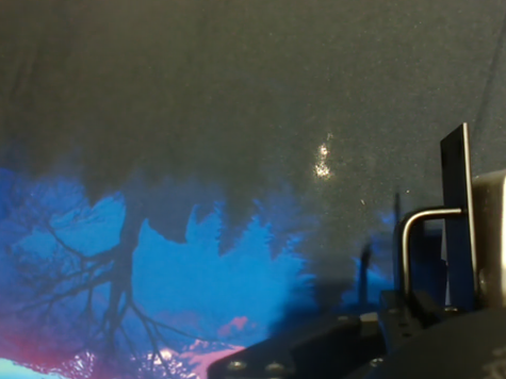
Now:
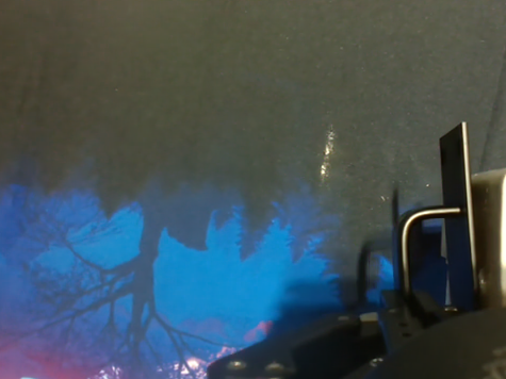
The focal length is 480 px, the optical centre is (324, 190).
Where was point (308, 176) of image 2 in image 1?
[290, 175]
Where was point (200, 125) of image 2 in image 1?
[187, 120]
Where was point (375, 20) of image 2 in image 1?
[365, 26]
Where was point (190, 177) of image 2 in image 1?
[174, 170]
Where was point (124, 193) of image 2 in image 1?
[108, 182]
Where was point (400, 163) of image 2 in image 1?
[381, 168]
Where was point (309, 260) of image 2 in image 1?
[286, 259]
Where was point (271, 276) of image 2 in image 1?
[248, 272]
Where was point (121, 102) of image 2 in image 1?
[111, 94]
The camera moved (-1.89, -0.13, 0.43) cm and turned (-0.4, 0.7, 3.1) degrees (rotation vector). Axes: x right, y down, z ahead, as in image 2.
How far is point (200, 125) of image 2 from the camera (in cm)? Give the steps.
Match in image 1: (187, 120)
Lens distortion: small
Corrected for the turn = (187, 120) rotated by (0.4, -0.7, -3.1) degrees = (177, 124)
Shift in x = 177 - 200 = -23 px
Pixels from centre = 177 - 324 = -147 px
Depth = (focal length · move right - pixels from centre · move ahead) / shift = (480 · (-1.89) - (-147) · 0.43) / (-23) = (-907.2 - (-63.21)) / (-23) = -843.99 / (-23) = 36.7 cm
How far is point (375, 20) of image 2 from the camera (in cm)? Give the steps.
Match in image 1: (365, 26)
Lens distortion: small
Corrected for the turn = (365, 26) rotated by (0.4, -0.7, -3.1) degrees = (350, 21)
Shift in x = 350 - 375 = -25 px
Pixels from centre = 350 - 324 = 26 px
Depth = (focal length · move right - pixels from centre · move ahead) / shift = (480 · (-1.89) - 26 · 0.43) / (-25) = (-907.2 - 11.18) / (-25) = -918.38 / (-25) = 36.7 cm
